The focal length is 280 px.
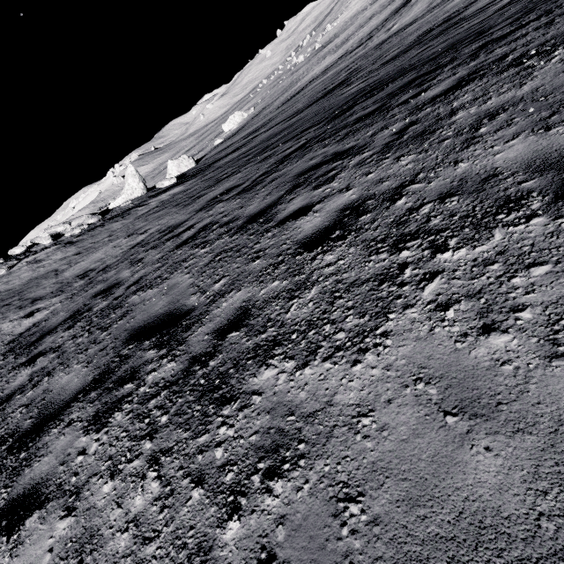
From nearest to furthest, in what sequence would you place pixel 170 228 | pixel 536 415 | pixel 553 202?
pixel 536 415
pixel 553 202
pixel 170 228

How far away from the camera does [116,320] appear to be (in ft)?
15.5

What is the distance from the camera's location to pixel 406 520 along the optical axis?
1.10 meters

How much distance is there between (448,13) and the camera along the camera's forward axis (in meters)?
18.3

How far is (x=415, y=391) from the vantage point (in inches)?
56.4

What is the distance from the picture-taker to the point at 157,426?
2252mm

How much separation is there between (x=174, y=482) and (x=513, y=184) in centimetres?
321

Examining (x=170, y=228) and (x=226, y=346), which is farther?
(x=170, y=228)

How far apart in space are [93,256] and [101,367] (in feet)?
30.6

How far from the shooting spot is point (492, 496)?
102 centimetres

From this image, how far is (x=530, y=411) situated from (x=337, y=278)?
151 cm

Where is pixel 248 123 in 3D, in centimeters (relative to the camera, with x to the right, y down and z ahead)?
(-605, -2894, 5159)

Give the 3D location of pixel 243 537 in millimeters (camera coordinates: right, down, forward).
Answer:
(-183, 1220, 1349)

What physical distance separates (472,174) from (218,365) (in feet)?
9.25

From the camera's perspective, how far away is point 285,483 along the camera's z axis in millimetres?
1432

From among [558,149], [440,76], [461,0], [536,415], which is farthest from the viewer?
[461,0]

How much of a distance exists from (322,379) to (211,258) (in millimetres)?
3240

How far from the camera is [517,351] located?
133 cm

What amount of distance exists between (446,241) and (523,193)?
25.2 inches

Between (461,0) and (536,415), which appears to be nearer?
(536,415)

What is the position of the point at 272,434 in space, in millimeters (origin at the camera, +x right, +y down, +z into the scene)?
(-55, 901, 1672)

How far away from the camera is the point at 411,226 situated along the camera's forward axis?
8.02 ft

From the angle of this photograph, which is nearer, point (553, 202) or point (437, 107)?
point (553, 202)
